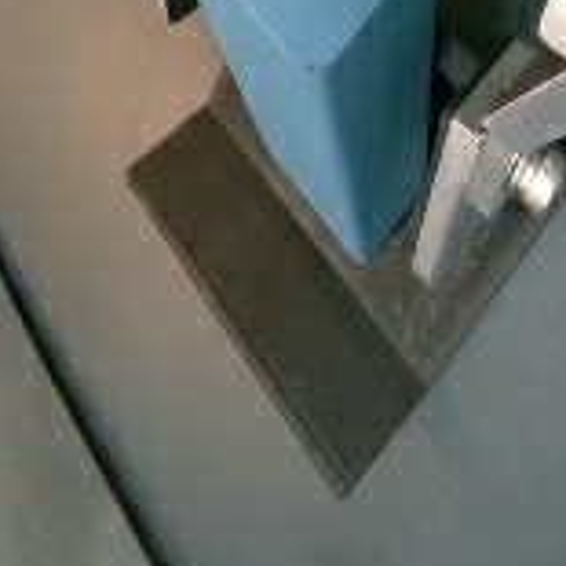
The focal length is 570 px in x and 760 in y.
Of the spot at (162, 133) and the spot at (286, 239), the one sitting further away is the spot at (162, 133).
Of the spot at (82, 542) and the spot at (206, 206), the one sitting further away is the spot at (82, 542).
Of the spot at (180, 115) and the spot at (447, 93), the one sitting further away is the spot at (180, 115).
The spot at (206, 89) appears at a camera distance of 23.8 cm.
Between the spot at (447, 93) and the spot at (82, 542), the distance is 22.7 cm.
